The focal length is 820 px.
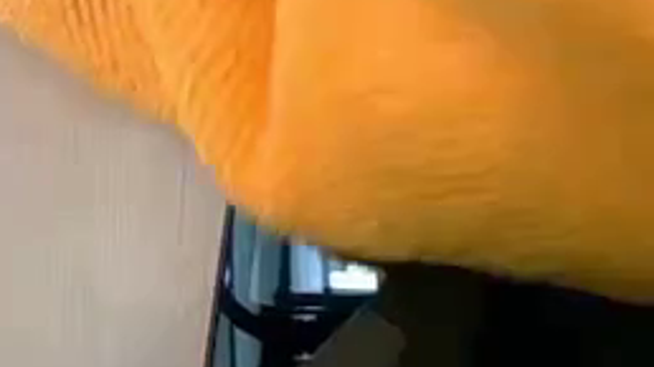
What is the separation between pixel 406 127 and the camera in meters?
0.08

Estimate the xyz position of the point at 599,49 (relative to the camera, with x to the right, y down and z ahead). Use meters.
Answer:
(0.026, -0.013, 0.077)

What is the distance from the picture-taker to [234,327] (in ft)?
0.38

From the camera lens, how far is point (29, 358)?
119mm

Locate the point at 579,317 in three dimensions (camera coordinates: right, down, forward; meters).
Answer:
(0.023, 0.012, 0.074)

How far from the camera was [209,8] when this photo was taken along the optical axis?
10.1cm

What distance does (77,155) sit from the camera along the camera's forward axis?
12.1cm

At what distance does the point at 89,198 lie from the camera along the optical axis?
0.12m

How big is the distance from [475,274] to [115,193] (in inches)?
2.28

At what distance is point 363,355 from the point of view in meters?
0.07

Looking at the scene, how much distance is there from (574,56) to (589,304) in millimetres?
24

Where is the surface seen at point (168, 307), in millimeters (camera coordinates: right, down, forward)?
(-21, 16, 116)

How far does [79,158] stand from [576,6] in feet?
0.25

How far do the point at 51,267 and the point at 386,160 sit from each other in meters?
0.06

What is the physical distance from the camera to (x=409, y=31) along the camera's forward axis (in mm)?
81

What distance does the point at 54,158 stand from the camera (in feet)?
0.40
